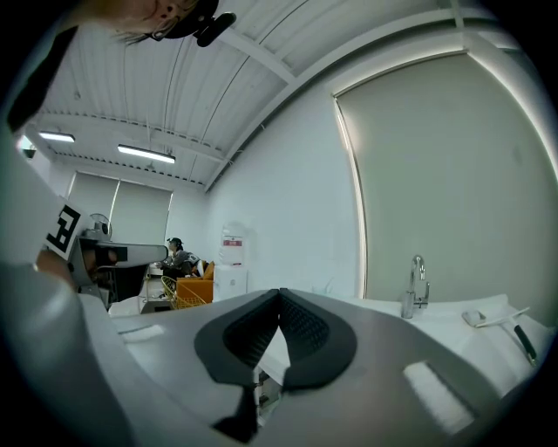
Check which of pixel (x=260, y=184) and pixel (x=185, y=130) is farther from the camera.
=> Pixel (x=185, y=130).
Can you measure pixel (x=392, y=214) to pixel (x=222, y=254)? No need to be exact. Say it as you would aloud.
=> One hundred forty-nine centimetres.
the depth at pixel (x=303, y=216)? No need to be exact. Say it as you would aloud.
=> Ninety-two centimetres.
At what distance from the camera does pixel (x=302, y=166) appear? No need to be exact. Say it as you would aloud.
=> One hundred one centimetres.
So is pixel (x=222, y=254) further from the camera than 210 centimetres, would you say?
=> No.
